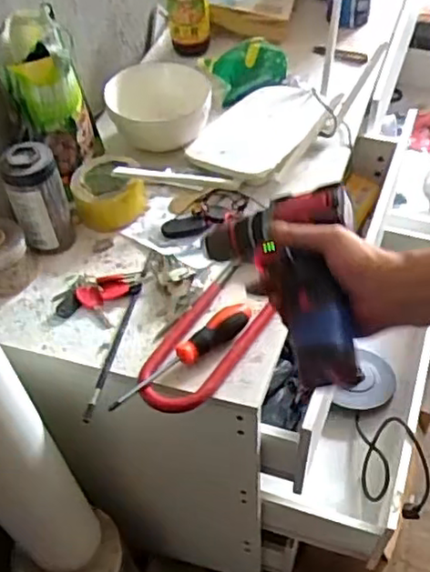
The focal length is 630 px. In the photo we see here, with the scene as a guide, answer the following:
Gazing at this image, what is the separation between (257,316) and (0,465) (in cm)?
34.1

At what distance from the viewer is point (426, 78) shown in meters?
1.70

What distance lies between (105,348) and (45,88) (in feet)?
1.04

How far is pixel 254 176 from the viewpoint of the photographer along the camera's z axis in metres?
0.90

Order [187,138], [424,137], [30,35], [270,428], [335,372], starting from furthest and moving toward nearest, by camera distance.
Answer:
[424,137] > [187,138] > [30,35] > [270,428] > [335,372]

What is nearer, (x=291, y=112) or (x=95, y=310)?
(x=95, y=310)

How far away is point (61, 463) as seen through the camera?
785 millimetres

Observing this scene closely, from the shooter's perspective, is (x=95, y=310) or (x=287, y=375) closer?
(x=95, y=310)

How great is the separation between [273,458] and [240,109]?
54.6 centimetres

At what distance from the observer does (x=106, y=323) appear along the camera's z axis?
759 mm

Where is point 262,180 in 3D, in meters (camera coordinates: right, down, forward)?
(0.067, -0.142, 0.904)

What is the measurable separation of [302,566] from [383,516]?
0.38 metres

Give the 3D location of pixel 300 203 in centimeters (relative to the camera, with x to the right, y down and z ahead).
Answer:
(7.9, -7.5, 60.1)

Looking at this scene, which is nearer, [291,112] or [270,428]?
[270,428]

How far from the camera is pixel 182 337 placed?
2.397 ft

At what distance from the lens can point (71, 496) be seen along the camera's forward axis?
80.9cm

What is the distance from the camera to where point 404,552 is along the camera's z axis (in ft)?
4.00

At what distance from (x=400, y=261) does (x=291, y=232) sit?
0.10 metres

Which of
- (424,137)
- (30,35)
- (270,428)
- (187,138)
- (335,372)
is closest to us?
(335,372)

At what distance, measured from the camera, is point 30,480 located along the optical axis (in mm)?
752

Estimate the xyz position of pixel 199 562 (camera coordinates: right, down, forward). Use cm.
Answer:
(-3.2, 53.3, 115.7)

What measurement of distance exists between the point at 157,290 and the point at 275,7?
2.172ft

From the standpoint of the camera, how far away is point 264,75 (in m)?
1.05
